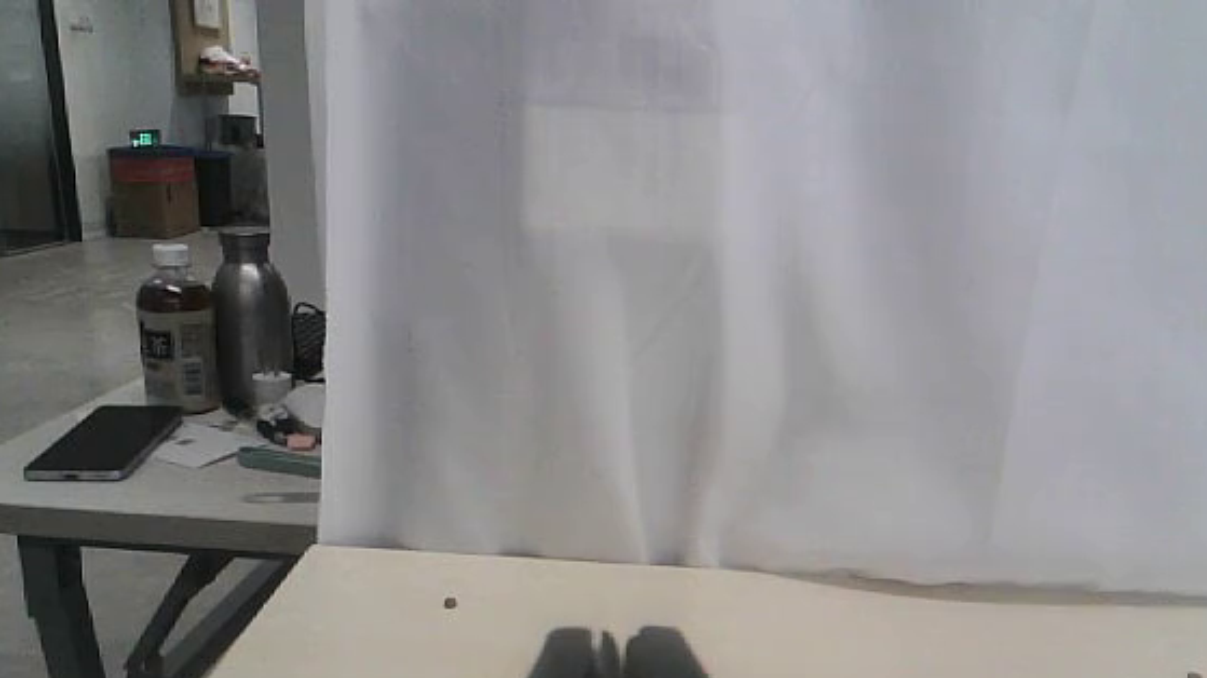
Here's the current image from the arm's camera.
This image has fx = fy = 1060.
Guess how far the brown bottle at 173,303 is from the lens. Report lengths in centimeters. 99 cm
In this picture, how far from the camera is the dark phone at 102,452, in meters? 0.88 m
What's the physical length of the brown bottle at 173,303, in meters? 0.15 m
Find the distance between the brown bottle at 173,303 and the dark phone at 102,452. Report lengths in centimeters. 18 cm
